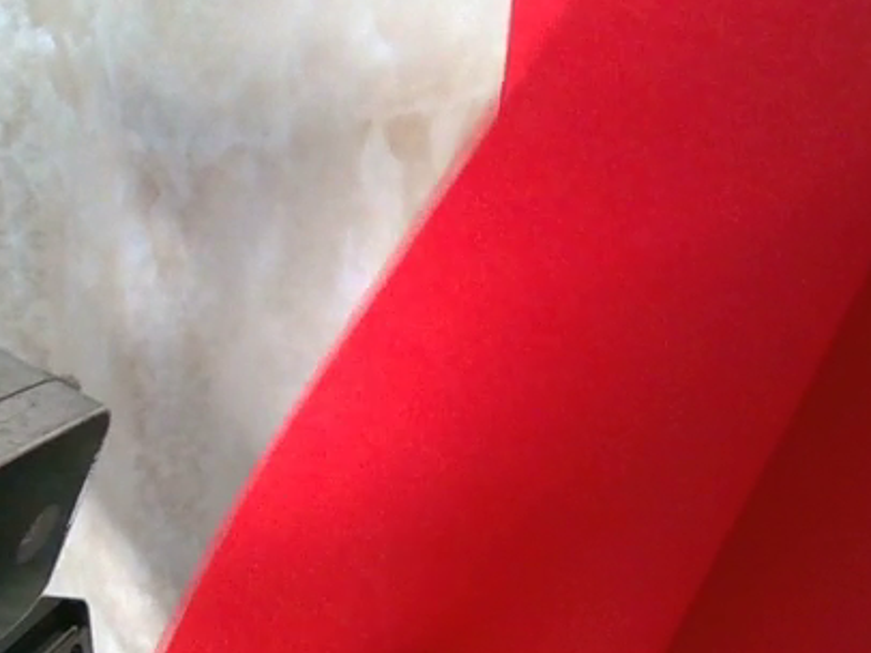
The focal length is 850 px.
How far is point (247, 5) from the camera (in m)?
0.156
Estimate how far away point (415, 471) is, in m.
0.080
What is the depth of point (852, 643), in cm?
8.1
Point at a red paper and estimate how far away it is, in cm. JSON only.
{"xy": [479, 531], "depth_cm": 8.0}
